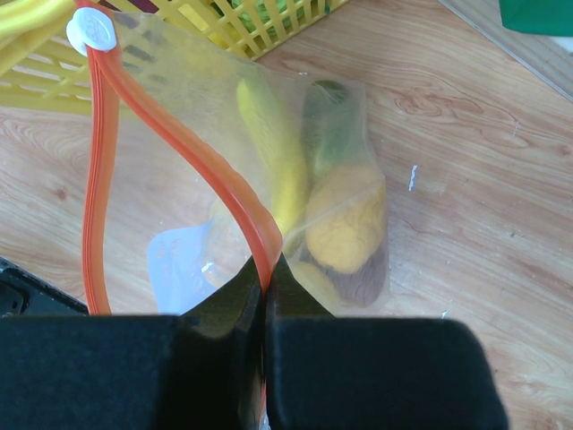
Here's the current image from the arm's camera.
Length of the straight line joining the surface at 300,301 and the surface at 499,117 (cm)? Round it.
=> 33 centimeters
Tell me the distance from the camera to the surface at 568,155. I need it in cm. Round it.
=> 32 centimeters
How far off is the surface at 499,117 from whoever took this picture (cm)? Round it.
=> 33 centimeters
Of the surface at 300,301 and the surface at 470,237, is the latter farther from the camera? True or false?
=> true
How far from the camera would you say the surface at 558,30 is (cm)? Round it.
=> 27 centimeters
camera distance: the surface at 75,88 less than the surface at 442,172? True or false?
=> true
Using depth, how far is the surface at 558,30 from the surface at 75,88 (cm)? Round it.
=> 36 centimeters
